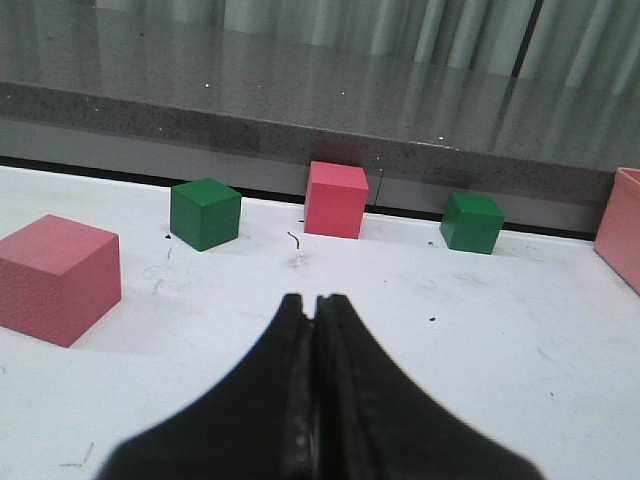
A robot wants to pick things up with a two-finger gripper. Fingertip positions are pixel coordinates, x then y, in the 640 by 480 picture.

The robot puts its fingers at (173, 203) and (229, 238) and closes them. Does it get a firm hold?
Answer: Yes

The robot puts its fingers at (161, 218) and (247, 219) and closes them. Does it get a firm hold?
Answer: Yes

